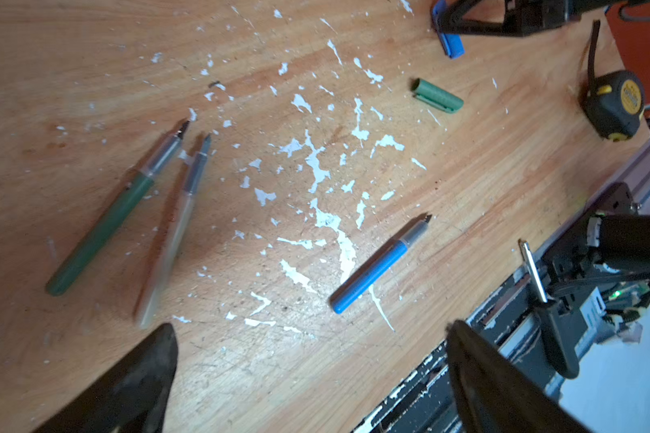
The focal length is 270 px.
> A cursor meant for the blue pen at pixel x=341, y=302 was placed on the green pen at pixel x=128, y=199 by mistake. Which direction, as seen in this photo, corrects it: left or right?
right
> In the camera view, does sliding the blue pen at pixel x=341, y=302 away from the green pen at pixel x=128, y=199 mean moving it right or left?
right
